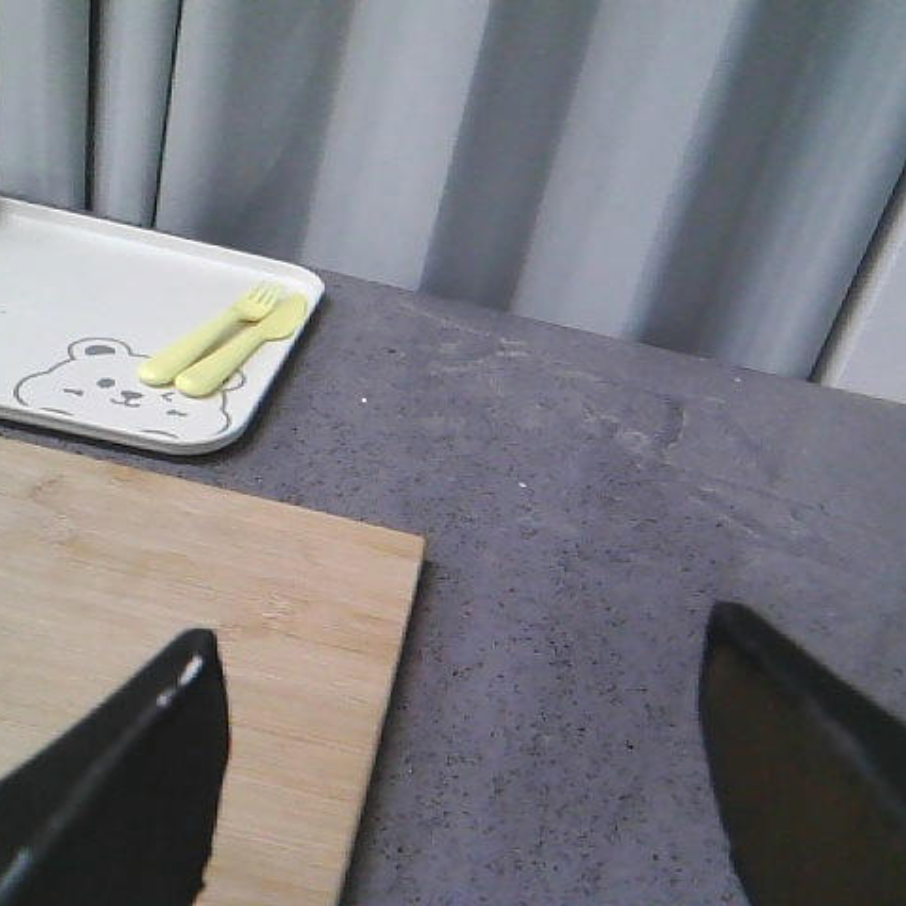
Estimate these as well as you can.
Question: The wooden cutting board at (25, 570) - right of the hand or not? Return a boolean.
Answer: false

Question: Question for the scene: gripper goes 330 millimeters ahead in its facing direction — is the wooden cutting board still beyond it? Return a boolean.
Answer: false

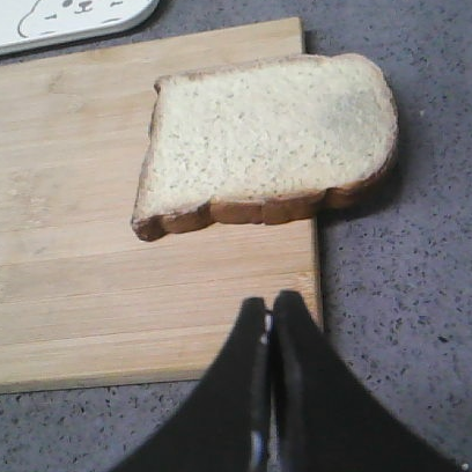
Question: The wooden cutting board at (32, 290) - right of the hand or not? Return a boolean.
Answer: false

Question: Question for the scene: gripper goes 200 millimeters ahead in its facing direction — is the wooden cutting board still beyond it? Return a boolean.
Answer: false

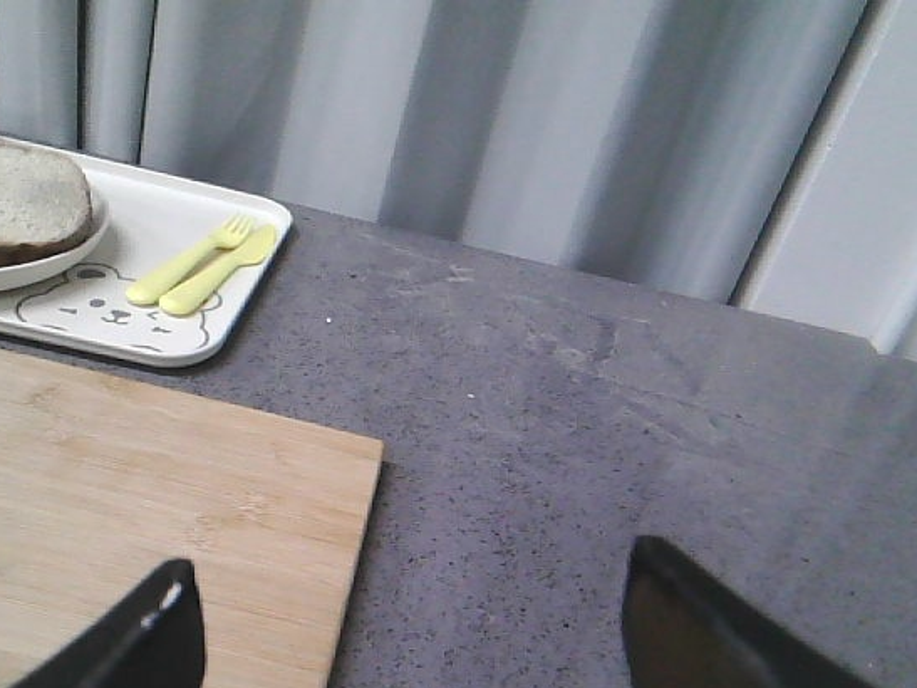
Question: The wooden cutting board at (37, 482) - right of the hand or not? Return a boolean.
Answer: false

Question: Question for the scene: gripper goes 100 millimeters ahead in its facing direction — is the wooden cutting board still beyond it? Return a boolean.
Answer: true

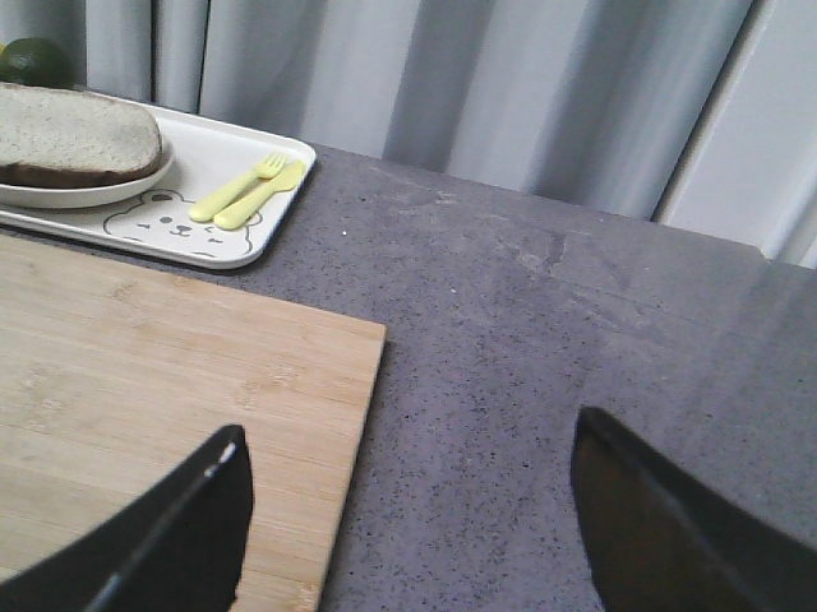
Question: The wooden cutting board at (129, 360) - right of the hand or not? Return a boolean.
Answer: false

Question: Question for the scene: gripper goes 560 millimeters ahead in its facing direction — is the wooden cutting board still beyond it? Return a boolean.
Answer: false

